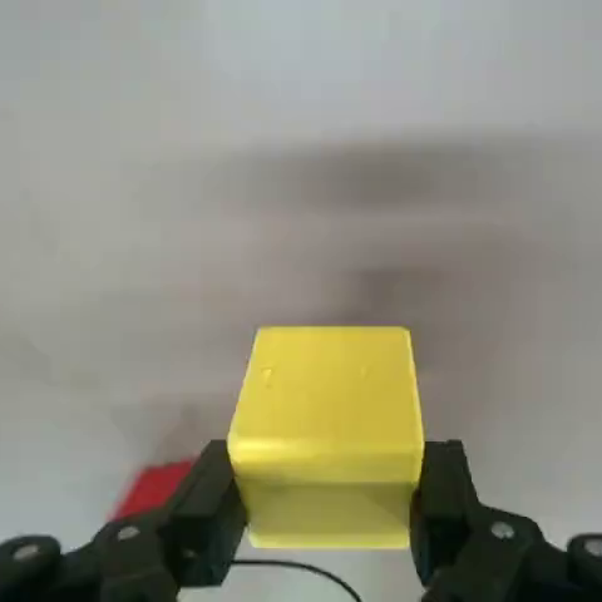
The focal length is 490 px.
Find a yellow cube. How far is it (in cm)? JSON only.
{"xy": [326, 442], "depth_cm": 11.5}
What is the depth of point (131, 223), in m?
0.27
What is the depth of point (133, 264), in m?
0.28
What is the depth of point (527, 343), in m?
0.29
